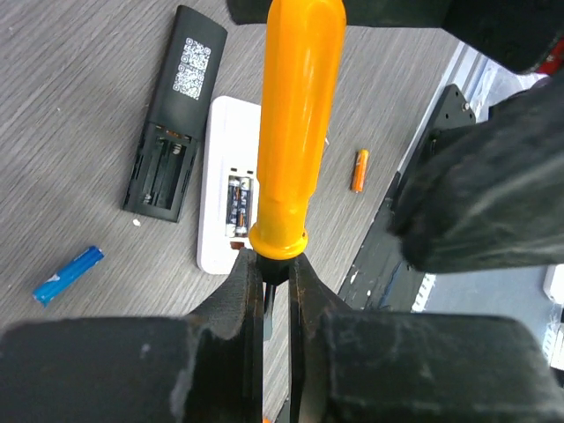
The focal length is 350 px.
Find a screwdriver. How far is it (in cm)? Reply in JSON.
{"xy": [295, 123], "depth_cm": 8.3}
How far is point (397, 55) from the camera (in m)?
0.39
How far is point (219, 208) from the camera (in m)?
0.25
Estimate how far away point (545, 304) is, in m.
0.60
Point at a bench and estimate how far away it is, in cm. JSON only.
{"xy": [70, 132], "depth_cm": 21.4}
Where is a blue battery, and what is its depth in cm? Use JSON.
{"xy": [68, 275], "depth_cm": 20.4}
